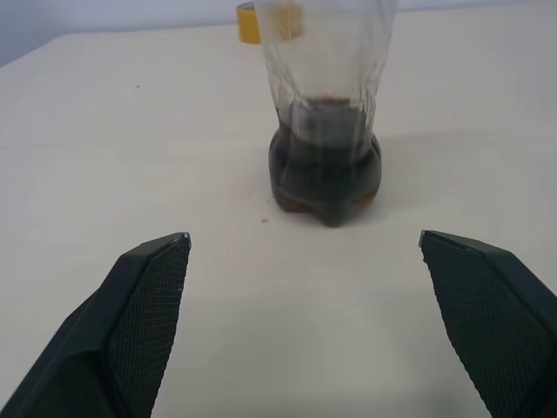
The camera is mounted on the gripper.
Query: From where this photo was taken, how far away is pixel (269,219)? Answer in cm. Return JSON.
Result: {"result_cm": 19.5}
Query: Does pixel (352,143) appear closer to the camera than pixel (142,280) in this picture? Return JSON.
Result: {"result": false}
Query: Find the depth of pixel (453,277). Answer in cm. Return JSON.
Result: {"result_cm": 8.6}
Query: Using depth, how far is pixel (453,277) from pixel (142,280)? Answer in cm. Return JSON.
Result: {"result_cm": 7.3}
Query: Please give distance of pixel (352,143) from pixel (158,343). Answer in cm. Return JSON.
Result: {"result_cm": 12.2}
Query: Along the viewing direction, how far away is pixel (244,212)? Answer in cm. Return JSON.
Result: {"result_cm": 20.1}
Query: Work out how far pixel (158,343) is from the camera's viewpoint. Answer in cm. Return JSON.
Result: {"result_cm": 7.6}
